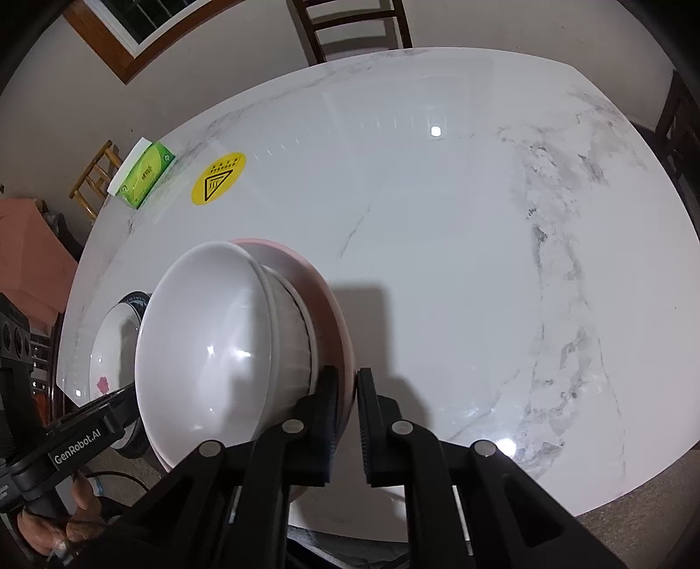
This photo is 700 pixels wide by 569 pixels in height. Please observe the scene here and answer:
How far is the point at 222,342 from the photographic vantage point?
0.16m

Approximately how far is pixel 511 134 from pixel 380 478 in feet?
1.08

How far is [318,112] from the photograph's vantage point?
30.7 cm

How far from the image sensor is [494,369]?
15.8 cm

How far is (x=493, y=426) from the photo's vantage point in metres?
0.15

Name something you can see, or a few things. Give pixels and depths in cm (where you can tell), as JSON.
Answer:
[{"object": "dark chair", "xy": [353, 25]}, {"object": "white bowl", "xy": [209, 342], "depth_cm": 15.5}]

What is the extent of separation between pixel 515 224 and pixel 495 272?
50mm

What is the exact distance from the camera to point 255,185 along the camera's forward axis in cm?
28.3

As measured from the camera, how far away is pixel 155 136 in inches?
32.58

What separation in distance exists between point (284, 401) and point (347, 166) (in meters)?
0.24

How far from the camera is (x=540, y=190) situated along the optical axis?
18.5 centimetres

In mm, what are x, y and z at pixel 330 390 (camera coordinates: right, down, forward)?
(-6, 33, 99)

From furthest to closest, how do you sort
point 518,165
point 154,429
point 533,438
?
point 518,165 → point 533,438 → point 154,429

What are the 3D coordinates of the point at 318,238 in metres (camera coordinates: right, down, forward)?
(-0.024, -0.056, 0.230)

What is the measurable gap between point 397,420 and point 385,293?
0.12m

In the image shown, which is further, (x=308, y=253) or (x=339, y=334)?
(x=308, y=253)

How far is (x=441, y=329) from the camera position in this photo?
0.582 feet

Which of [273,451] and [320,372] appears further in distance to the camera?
[320,372]
